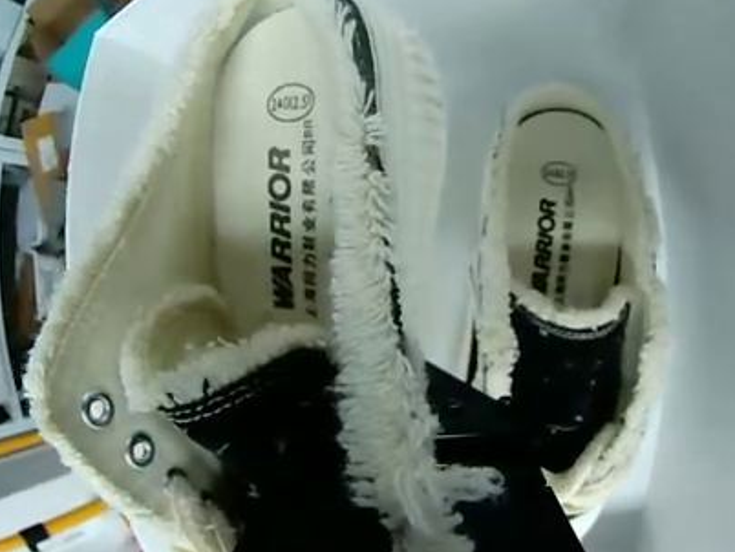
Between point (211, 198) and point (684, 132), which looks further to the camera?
point (684, 132)

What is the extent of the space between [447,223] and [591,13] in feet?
0.564

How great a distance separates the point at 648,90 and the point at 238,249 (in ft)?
0.780

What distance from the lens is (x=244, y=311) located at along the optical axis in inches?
3.97

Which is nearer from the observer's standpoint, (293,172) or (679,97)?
(293,172)

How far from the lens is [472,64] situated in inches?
7.98

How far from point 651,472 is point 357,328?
25.0 centimetres

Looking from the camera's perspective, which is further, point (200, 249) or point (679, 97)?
point (679, 97)

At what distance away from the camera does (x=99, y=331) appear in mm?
76

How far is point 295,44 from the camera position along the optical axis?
0.089 m

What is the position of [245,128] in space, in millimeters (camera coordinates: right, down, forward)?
(-34, -39, 96)

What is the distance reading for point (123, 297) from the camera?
8.2 centimetres

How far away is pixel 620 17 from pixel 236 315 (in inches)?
10.72

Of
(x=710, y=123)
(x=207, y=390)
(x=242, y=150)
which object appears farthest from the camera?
(x=710, y=123)

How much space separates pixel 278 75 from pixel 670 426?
27.7 cm

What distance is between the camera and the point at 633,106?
0.567 ft

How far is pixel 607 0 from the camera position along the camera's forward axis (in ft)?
0.552

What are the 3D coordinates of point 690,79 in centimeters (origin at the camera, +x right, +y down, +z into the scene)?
(20.2, -11.8, 15.5)

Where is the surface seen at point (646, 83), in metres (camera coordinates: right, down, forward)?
(0.169, -0.113, 0.168)

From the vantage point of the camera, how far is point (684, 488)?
0.171 m

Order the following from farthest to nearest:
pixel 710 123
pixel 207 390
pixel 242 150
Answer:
pixel 710 123, pixel 242 150, pixel 207 390

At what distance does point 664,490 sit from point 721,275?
0.153 metres

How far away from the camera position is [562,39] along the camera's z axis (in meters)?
0.182
